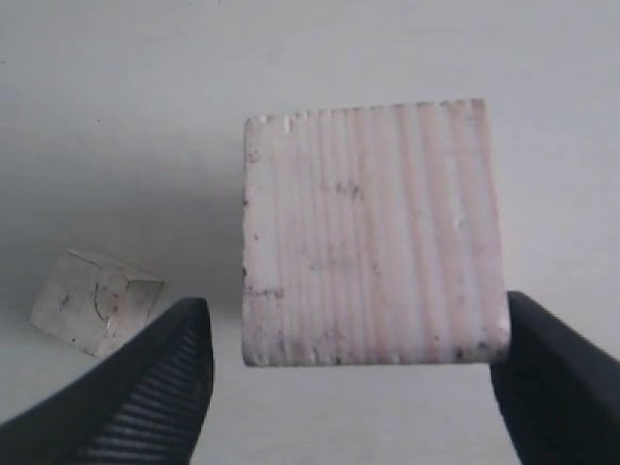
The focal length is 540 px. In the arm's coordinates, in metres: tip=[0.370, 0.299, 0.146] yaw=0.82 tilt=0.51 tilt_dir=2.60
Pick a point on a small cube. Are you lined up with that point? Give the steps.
Small cube: pixel (374, 254)
Where the gripper would land: (351, 335)
Offset right in the picture ≈ 0.006 m
Offset up in the picture ≈ 0.018 m
Picture right, in the arm's axes = (cos(yaw), sin(yaw)) = (cos(0.82), sin(0.82)) = (0.682, 0.731)
Picture up, in the arm's axes = (-sin(yaw), cos(yaw)) = (-0.731, 0.682)
Move = offset right × picture right + offset up × picture up = 0.006 × (0.682, 0.731) + 0.018 × (-0.731, 0.682) = (-0.009, 0.017) m
New position = tip + move = (0.370, 0.299) + (-0.009, 0.017) = (0.361, 0.316) m
Distance to move = √((-0.009)² + 0.017²) = 0.019 m
Lined up (within 0.02 m)? 0.019 < 0.02, so yes
